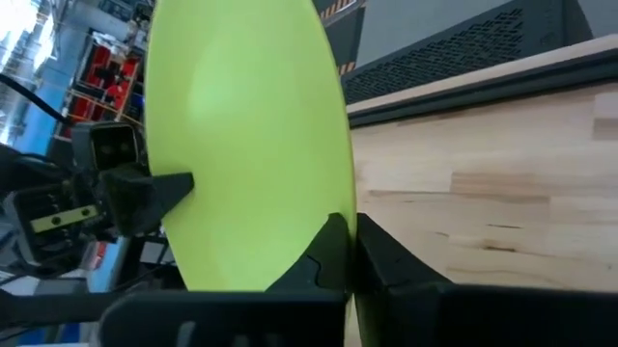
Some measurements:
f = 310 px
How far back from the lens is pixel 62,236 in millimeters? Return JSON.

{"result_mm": 238}

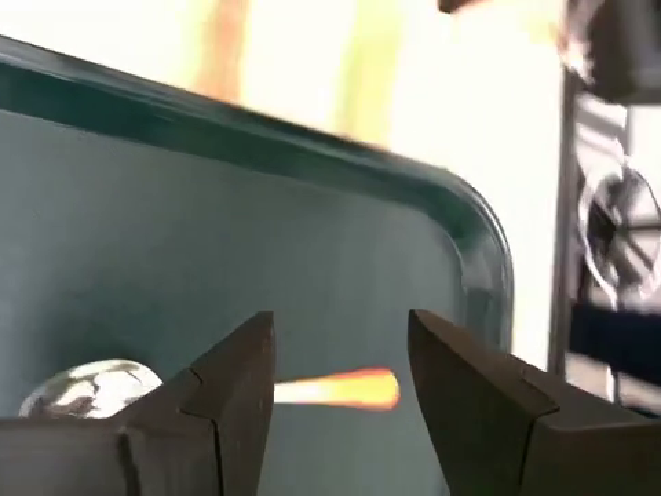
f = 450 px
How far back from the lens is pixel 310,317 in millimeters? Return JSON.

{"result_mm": 225}

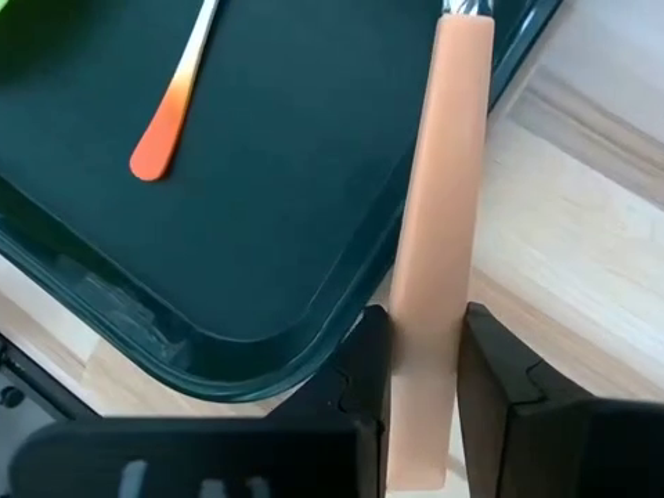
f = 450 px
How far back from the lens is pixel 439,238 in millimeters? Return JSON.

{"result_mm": 99}

